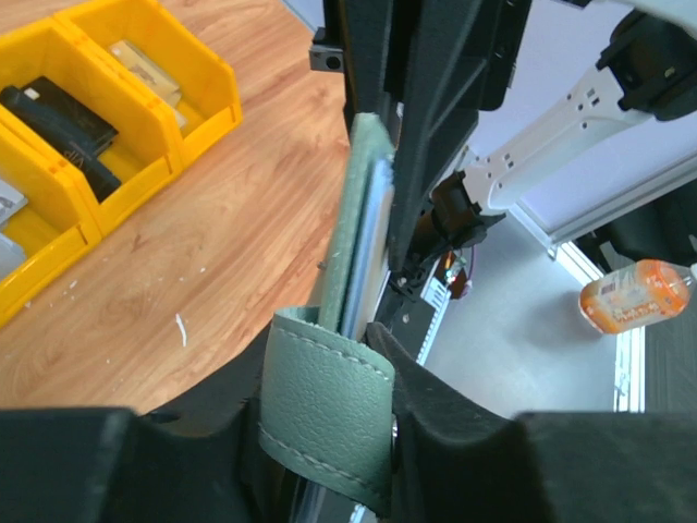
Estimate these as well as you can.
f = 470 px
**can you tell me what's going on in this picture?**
a gripper is holding a pale green stitched item over a wood-look surface, with yellow bins on the left and a white and black robot arm and an orange bottle on the right.

**What's the length of the vector from point 687,371 to the point located at 62,121? In metres, please. Number only.**
3.550

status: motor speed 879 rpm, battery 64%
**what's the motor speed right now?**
879 rpm

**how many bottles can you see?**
just one

**camera to point 687,371 distance pls
In metres, please. Number only.**
2.951

